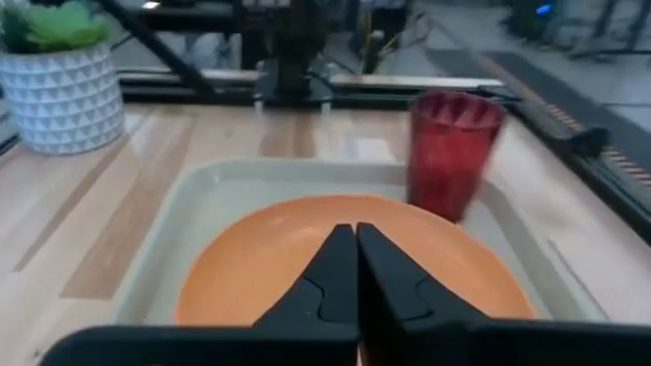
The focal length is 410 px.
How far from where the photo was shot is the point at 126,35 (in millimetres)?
572

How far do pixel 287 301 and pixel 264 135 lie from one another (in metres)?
0.531

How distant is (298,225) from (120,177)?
0.236 meters

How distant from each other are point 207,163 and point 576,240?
1.325 ft

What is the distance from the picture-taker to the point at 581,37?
13.949 feet

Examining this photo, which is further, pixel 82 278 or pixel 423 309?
pixel 82 278

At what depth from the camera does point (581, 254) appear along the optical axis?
1.377 ft

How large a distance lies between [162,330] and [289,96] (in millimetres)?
644

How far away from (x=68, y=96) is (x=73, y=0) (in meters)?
0.124

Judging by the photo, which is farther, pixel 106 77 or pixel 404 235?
pixel 106 77

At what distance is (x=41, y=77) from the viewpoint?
0.453m

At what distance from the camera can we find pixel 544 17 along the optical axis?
4.162 m

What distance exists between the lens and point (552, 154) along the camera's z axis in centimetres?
60.4

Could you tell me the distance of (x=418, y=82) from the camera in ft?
2.540

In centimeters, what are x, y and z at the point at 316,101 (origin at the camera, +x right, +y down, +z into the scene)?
(-1.5, -13.1, 66.7)

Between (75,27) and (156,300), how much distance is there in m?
0.339

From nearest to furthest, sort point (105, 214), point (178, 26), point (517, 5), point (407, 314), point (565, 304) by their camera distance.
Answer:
point (407, 314) < point (565, 304) < point (105, 214) < point (178, 26) < point (517, 5)

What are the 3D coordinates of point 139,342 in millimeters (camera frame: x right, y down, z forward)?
(-16, 14, 35)

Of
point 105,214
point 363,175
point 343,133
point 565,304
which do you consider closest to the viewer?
point 565,304

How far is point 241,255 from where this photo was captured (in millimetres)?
350

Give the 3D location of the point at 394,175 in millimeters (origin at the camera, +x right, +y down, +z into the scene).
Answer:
(78, -9, 484)

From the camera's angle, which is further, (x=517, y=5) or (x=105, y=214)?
(x=517, y=5)

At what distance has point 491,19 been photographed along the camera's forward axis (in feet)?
13.074
